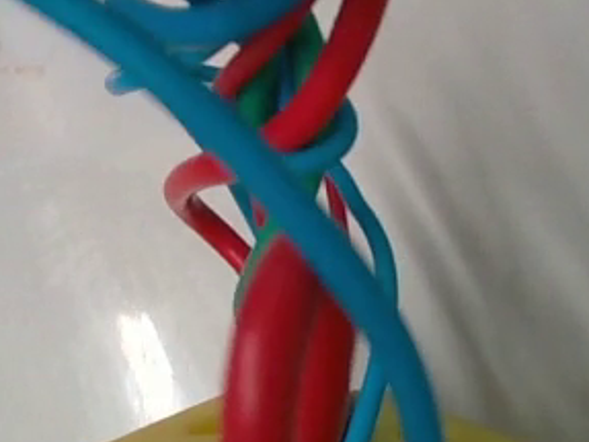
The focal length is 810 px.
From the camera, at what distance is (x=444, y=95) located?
0.380ft

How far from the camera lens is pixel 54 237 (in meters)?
0.133

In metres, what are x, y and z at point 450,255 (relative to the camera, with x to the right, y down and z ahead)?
(0.021, 0.005, 0.109)

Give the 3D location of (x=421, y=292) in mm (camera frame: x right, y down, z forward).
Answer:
(17, 9, 109)

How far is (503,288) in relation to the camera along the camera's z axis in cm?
10.6

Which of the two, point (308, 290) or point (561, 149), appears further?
point (561, 149)

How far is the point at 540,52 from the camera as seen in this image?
11.2cm

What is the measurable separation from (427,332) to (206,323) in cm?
3.2

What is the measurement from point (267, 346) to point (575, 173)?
2.89 inches

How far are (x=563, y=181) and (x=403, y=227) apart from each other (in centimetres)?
2.2

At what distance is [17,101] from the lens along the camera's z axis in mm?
144

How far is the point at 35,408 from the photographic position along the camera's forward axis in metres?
0.126

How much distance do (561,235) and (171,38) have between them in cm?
6.8

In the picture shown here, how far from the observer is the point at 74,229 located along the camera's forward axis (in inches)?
5.20

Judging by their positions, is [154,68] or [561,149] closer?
[154,68]

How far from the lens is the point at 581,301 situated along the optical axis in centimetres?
10.2

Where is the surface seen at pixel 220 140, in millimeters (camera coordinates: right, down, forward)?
(-4, -4, 43)

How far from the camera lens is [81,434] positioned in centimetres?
12.2

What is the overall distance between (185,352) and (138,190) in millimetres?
28

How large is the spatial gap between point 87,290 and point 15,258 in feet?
0.052
